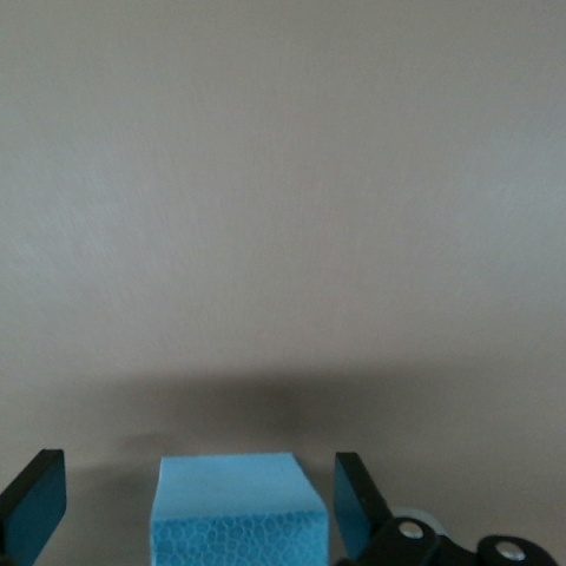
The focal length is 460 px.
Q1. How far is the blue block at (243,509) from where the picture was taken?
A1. 13.5 cm.

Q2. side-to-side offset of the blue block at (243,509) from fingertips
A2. Right by 1.4 cm.

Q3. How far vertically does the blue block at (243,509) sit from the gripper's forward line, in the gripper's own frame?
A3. Down by 0.1 cm.

